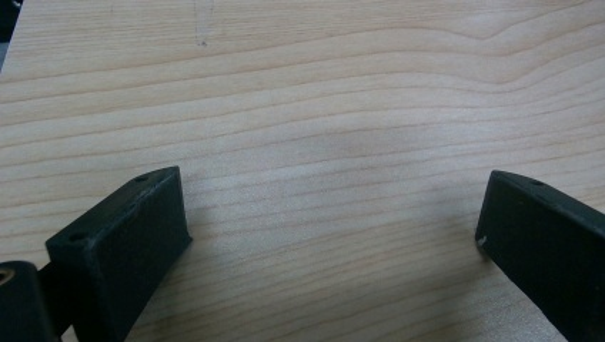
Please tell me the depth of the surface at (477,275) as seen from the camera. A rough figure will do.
The camera is 9 cm from the surface at (477,275).
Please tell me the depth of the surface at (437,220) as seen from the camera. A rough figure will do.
The camera is 10 cm from the surface at (437,220).
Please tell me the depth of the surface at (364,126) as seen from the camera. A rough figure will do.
The camera is 11 cm from the surface at (364,126).
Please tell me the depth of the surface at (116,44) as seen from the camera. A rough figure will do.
The camera is 13 cm from the surface at (116,44).
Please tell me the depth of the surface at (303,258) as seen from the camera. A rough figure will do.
The camera is 9 cm from the surface at (303,258).
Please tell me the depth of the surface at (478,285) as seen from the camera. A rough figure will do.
The camera is 9 cm from the surface at (478,285).
